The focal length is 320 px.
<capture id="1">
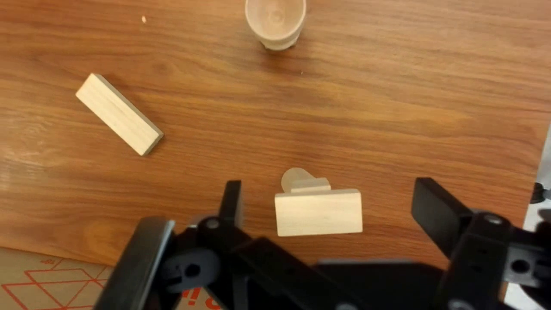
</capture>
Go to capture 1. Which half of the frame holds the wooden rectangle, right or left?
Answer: Left.
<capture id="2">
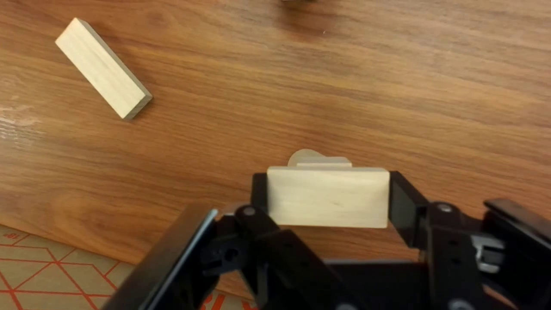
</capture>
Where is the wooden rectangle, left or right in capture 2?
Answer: Left.
